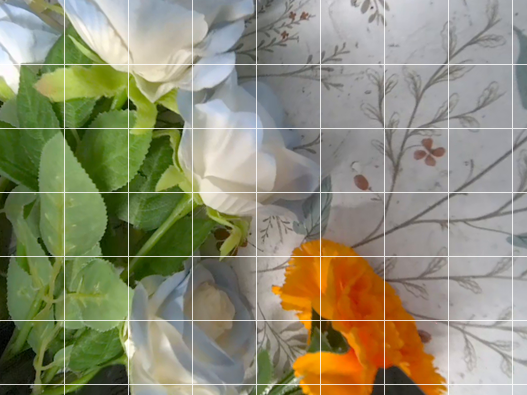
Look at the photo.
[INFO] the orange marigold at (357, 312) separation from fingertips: 0.05 metres
